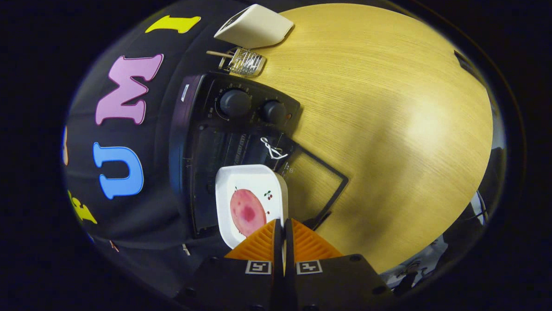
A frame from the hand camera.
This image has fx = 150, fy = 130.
Pixel (288, 49) lies at a distance from the light wooden tabletop at (393, 116) of about 27.0 cm.
Looking through the camera, the black toaster oven at (207, 125) is about 17.2 cm away.
From where the picture was taken, pixel (322, 208) is about 21.6 cm away.
Compared with the light wooden tabletop at (393, 116), pixel (170, 90) is farther from the lens by 31.5 cm.
The vector from pixel (170, 90) to the black toaster oven at (207, 125) has a length of 52.4 cm.
Along the camera's viewing axis, pixel (293, 223) is 13.1 cm out.
For pixel (349, 94) versus pixel (288, 49), the deeper object is pixel (288, 49).
